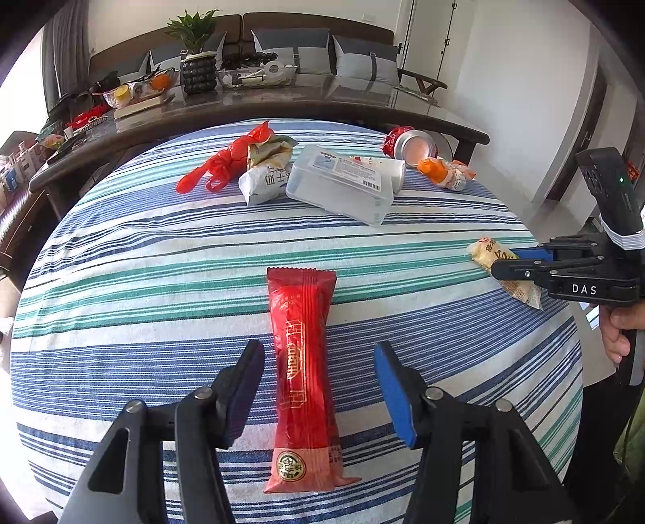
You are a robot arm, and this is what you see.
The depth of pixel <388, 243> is 0.203 metres.
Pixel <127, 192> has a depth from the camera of 0.223 metres.
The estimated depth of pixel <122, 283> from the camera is 0.148 metres.
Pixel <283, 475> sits 0.075 metres from the camera.
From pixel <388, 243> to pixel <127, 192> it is 0.304 metres.
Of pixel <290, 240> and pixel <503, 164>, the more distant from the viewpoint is pixel <503, 164>.
